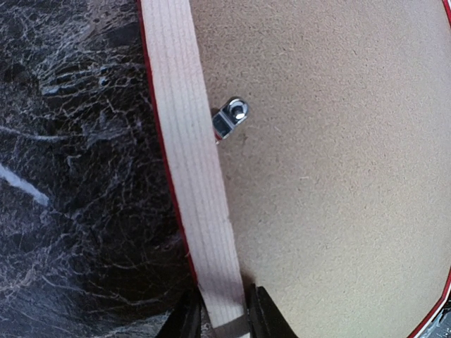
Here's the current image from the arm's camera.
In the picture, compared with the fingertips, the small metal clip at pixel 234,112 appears higher.
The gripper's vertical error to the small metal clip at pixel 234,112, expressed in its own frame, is 7.1 centimeters up.
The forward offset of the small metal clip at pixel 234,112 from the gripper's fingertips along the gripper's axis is 2.5 centimeters.
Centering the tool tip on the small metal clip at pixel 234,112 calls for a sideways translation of 0.3 centimeters right.
